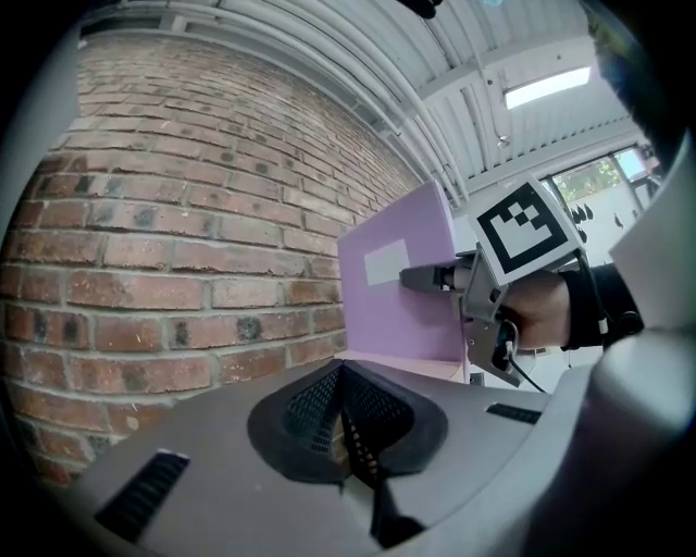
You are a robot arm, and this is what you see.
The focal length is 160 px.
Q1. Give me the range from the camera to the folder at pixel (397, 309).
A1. The depth is 234 millimeters.

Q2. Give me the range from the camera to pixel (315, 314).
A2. The depth is 333 millimeters.

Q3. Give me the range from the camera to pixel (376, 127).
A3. The depth is 1319 millimeters.

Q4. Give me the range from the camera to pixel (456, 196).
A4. The depth is 2148 millimeters.

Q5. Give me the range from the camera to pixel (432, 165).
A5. The depth is 1615 millimeters.

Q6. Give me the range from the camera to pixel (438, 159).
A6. The depth is 1485 millimeters.

